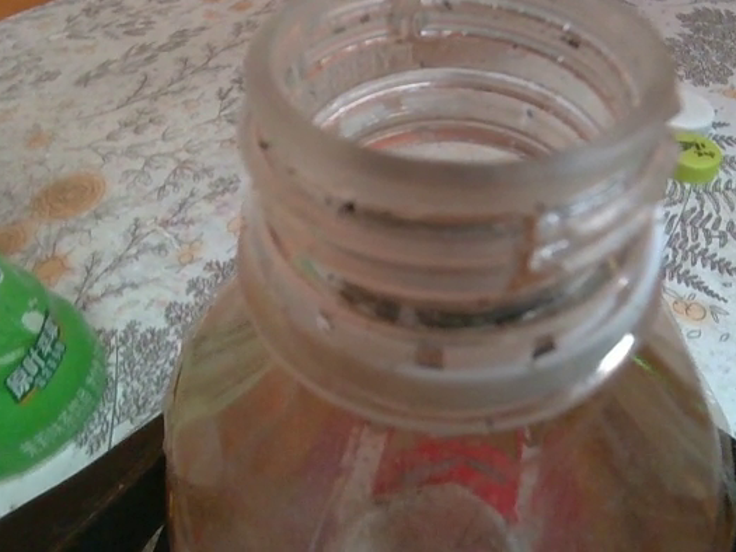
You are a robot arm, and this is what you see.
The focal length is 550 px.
Would the yellow-green cap near (701, 156) have to shift right in the image to move horizontally toward the green bottle near (38, 376)?
Answer: No
Suppose someone stood far beyond both objects, looking straight back toward the camera. Which would be nearer to them, the green bottle near (38, 376) or the yellow-green cap near (701, 156)?
Answer: The yellow-green cap
Is the green bottle near (38, 376)'s center x pixel coordinate less than the yellow-green cap near (701, 156)'s?
Answer: Yes
Treating the picture as a map oriented with south at the top, which is further south: the green bottle near (38, 376) or the yellow-green cap near (701, 156)?
Answer: The yellow-green cap
